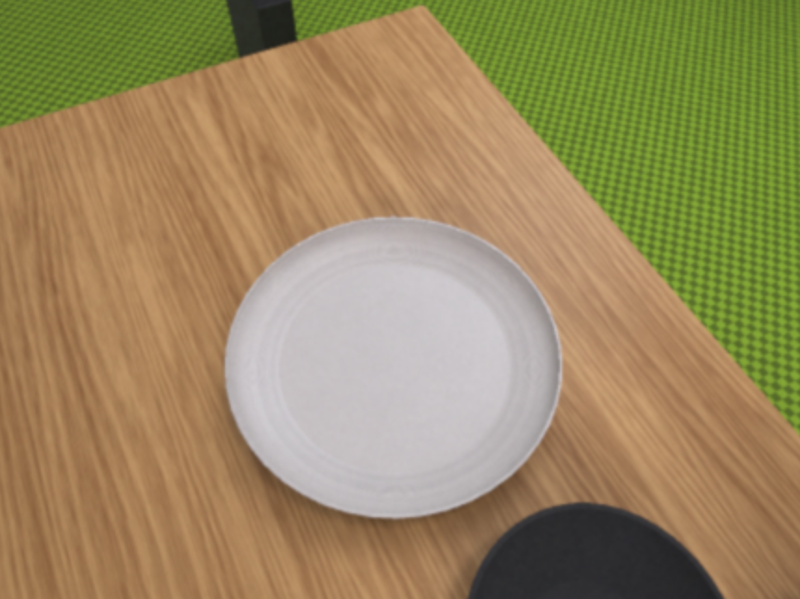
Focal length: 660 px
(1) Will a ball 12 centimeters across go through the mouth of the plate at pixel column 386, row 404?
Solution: yes
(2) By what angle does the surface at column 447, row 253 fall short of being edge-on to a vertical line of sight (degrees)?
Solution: 68°
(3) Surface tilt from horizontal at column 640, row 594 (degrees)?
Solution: 38°
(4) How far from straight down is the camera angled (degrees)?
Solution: 32°
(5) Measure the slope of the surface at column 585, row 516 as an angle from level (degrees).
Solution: 50°
